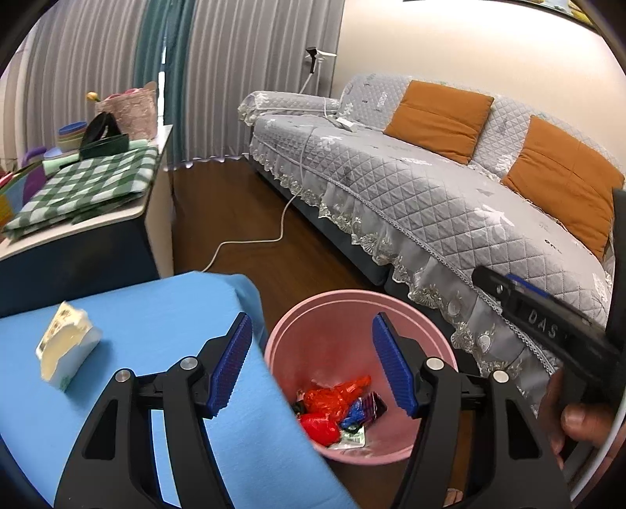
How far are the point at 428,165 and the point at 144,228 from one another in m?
0.667

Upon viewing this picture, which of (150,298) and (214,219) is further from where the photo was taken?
(214,219)

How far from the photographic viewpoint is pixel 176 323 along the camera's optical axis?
22.7 centimetres

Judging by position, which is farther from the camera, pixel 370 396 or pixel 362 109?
pixel 362 109

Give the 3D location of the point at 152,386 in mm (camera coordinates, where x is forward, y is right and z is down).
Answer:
(63, -58, 47)

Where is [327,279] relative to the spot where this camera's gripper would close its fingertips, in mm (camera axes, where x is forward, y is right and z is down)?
(663, 46, 45)

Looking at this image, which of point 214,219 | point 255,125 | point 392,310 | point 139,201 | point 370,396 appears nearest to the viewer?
point 139,201

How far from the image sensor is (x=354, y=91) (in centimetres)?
145.9

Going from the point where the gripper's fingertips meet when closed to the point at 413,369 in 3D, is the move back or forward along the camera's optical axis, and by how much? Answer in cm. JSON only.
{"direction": "back", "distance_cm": 5.6}

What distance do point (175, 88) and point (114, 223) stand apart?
1.864 meters

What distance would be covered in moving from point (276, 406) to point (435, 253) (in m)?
0.451

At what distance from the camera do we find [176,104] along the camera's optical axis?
139.2 centimetres

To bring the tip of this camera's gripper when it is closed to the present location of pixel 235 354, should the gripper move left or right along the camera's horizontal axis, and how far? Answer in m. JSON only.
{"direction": "left", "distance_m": 0.032}

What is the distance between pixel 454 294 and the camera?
0.466m

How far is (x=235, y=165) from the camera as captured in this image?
5.859 ft

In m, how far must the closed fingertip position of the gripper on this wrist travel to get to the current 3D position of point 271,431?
0.118

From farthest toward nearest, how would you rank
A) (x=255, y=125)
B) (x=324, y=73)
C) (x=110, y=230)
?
(x=324, y=73) > (x=255, y=125) > (x=110, y=230)

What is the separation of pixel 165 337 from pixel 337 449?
39.0 centimetres

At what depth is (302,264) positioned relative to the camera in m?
0.843

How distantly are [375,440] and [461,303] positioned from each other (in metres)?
0.342

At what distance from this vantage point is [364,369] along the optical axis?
1.380 feet

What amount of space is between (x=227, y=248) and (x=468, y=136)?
1116 mm

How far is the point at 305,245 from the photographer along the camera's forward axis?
94.1 cm

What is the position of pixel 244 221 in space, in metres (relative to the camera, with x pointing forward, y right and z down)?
(1.041, -0.307, -0.153)

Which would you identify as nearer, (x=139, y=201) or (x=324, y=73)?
(x=139, y=201)

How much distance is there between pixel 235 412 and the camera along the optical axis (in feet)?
0.542

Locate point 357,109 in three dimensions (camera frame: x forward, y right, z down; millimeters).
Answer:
(1451, 308, -1025)
